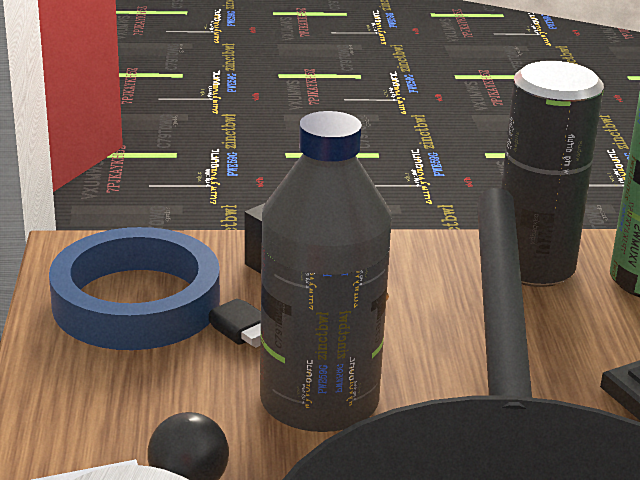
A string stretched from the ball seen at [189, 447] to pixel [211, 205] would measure 5.4 ft.
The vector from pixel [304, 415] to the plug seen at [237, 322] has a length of 0.3 ft.
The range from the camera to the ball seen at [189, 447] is 2.0 ft.
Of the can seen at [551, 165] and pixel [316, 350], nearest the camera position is pixel [316, 350].
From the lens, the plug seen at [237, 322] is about 2.5 ft away.
